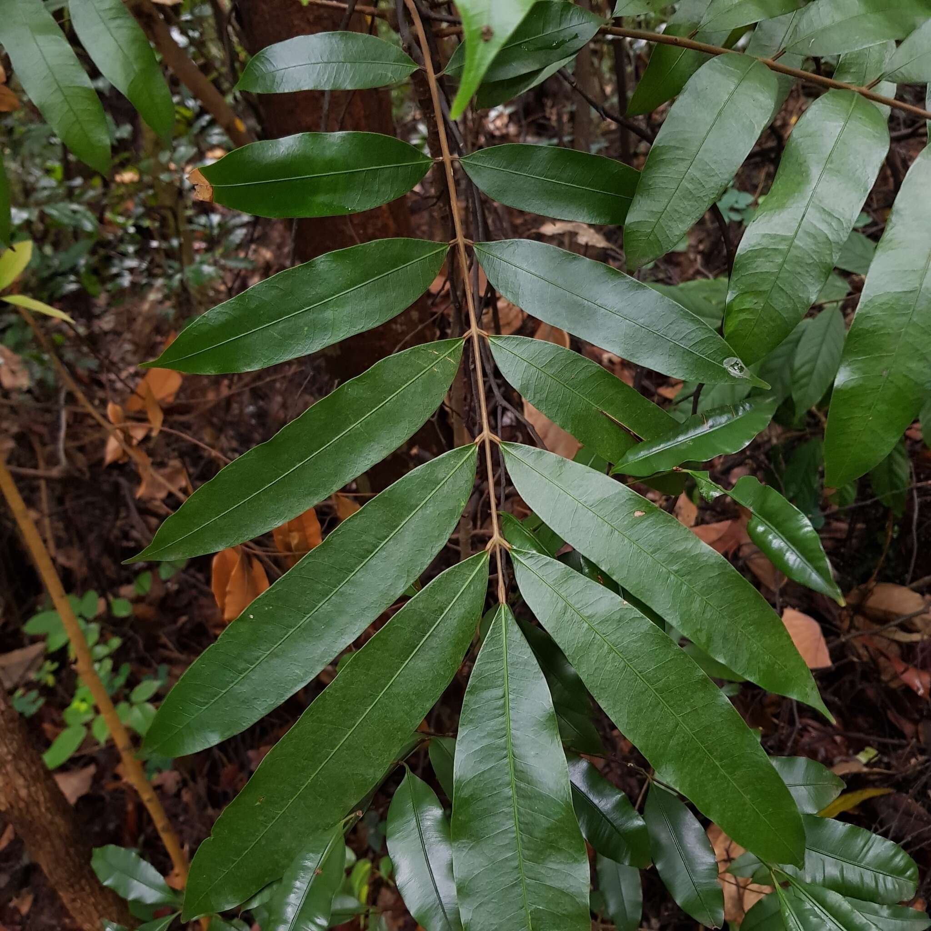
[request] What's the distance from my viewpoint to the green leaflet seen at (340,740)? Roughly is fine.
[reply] 208 mm
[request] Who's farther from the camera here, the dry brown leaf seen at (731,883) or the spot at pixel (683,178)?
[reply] The dry brown leaf seen at (731,883)
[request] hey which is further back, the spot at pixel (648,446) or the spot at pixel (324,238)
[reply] The spot at pixel (324,238)
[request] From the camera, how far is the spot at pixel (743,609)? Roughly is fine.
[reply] 217 mm
